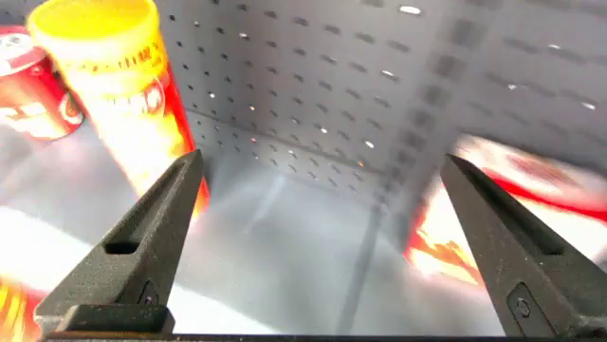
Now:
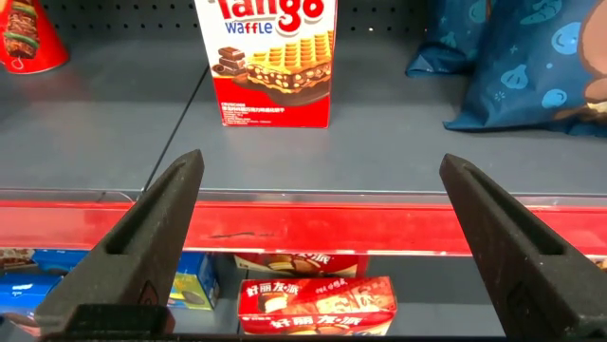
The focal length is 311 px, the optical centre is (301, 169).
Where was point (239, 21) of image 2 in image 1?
out of view
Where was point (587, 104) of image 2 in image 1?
out of view
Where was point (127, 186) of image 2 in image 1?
out of view
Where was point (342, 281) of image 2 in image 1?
out of view
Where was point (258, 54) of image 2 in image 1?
out of view
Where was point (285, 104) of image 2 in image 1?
out of view
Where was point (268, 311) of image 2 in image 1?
out of view
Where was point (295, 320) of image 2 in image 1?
out of view
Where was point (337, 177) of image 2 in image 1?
out of view
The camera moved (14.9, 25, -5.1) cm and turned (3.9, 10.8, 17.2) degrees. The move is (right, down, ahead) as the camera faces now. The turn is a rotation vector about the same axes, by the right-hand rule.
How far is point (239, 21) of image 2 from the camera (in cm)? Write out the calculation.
In image 1: out of view, so can't triangulate
Depth by eye ≈ 22.2 cm
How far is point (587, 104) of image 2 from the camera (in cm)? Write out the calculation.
In image 1: out of view, so can't triangulate
Depth by eye ≈ 23.5 cm
